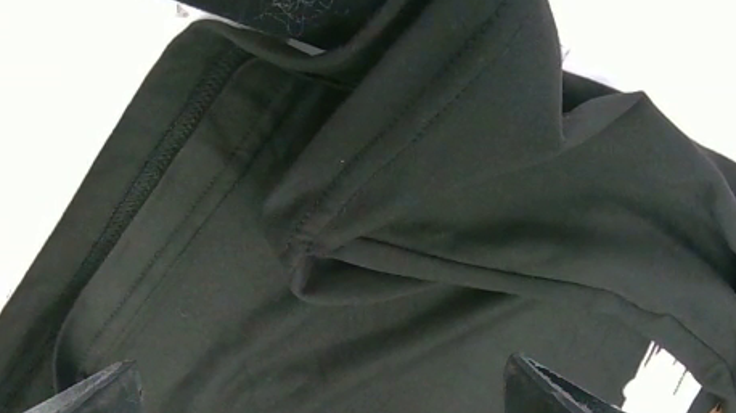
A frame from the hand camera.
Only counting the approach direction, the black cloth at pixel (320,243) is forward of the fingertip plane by 58 millimeters.
